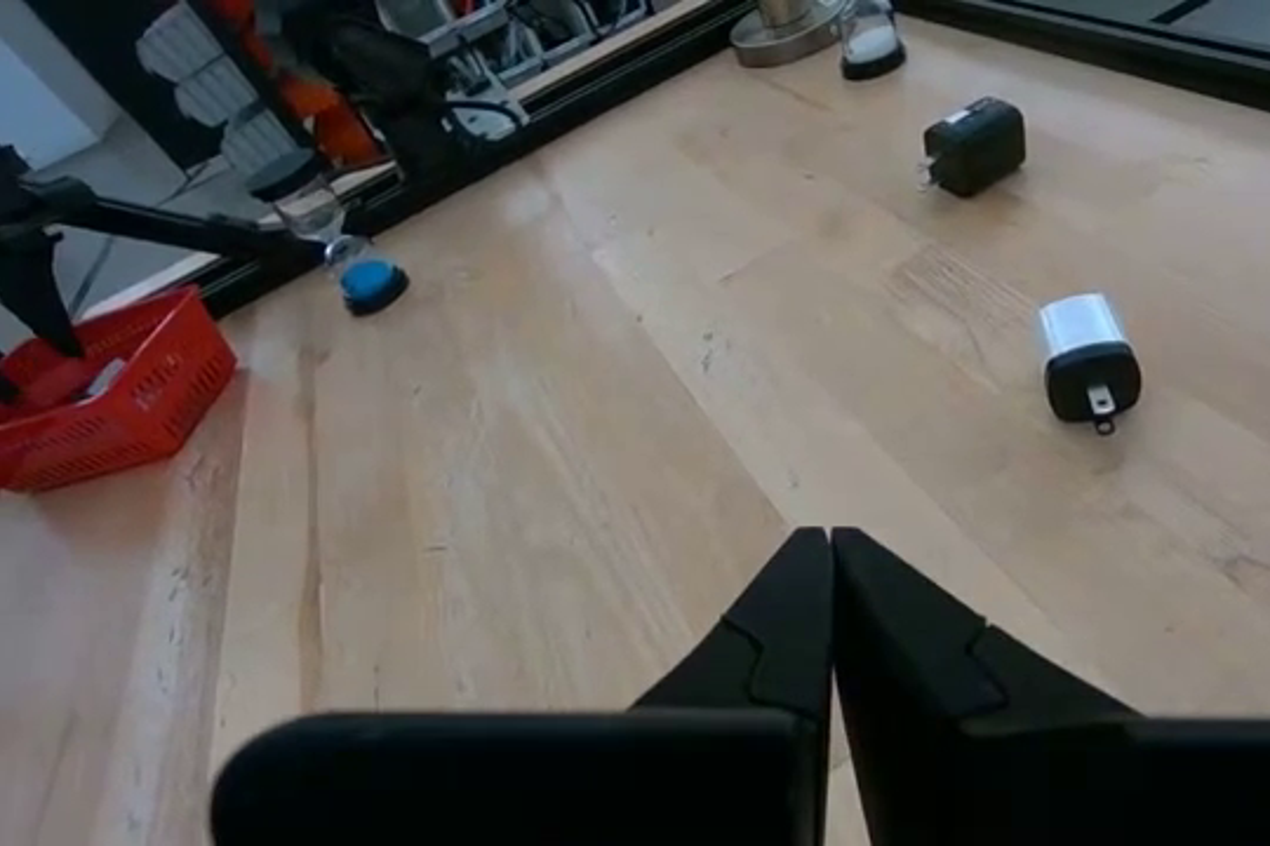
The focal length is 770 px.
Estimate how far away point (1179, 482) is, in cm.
24.1
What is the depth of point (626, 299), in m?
0.421
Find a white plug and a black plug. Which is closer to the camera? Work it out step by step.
White plug: at (1090, 360), depth ~ 25.0 cm
Black plug: at (977, 146), depth ~ 36.7 cm
Comparison: 25.0 < 36.7
Closer: white plug
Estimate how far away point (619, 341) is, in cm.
39.6
